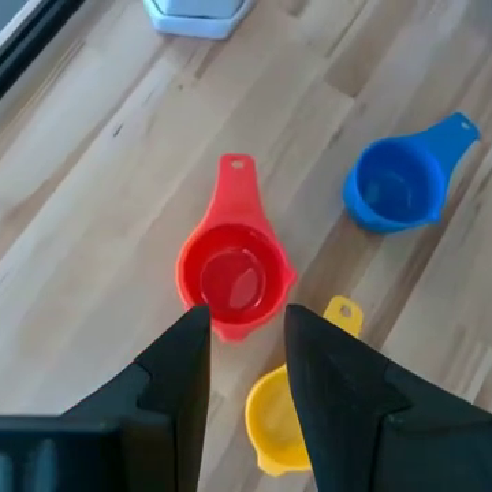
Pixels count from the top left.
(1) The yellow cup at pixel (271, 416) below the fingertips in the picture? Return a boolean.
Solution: True
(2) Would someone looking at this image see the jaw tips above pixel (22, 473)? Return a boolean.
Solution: True
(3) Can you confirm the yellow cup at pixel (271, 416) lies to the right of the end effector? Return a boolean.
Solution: True
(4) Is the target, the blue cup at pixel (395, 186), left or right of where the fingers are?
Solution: Right
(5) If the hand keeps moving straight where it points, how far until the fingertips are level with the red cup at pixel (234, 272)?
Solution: 24.4 centimeters
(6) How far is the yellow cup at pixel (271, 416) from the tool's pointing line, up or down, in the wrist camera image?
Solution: 19.1 centimeters down
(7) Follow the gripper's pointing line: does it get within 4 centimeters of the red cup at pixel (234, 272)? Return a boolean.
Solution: False
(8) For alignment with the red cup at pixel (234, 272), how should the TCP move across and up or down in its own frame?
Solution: 0.8 centimeters right, then 8.9 centimeters down
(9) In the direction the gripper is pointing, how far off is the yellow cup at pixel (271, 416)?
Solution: 19.1 centimeters
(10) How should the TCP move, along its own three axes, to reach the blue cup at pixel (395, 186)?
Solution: 15.5 centimeters right, then 2.7 centimeters down, then 30.0 centimeters forward
